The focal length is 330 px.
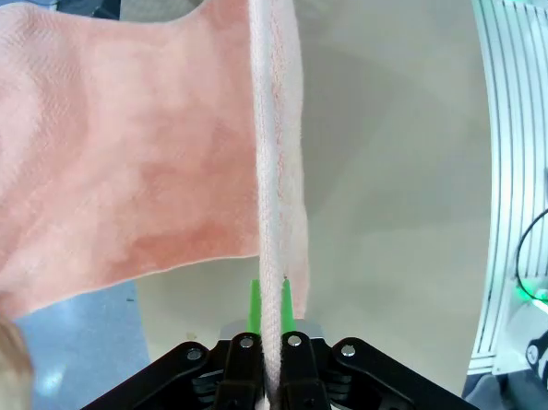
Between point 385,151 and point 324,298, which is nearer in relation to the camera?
point 385,151

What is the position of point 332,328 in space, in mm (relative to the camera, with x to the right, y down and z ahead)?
(94, 197, 504)

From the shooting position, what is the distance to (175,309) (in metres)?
0.550

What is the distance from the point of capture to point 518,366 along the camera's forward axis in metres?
0.566

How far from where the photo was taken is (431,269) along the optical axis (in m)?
0.464

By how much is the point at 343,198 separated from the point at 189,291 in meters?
0.295

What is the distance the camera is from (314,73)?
456 millimetres

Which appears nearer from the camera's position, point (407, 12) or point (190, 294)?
point (407, 12)

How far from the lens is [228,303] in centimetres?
52.9

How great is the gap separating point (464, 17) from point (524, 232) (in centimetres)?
43.8

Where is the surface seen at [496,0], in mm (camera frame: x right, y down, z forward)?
(465, -431, 492)

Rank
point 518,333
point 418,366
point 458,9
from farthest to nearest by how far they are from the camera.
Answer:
point 518,333 → point 418,366 → point 458,9

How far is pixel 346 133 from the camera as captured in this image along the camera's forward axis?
460 millimetres

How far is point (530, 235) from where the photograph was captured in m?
0.549

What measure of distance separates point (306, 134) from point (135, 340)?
64.86 inches

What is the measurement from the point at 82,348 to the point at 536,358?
87.77 inches

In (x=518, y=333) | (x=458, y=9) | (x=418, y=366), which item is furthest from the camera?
(x=518, y=333)

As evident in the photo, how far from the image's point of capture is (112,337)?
5.459 feet

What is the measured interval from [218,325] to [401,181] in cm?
37.5

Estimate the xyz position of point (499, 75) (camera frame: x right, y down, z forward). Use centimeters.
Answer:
(44.4, -25.9, 52.0)

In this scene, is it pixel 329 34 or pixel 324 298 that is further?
pixel 324 298

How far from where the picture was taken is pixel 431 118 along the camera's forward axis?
1.425 ft

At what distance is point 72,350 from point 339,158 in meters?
2.166
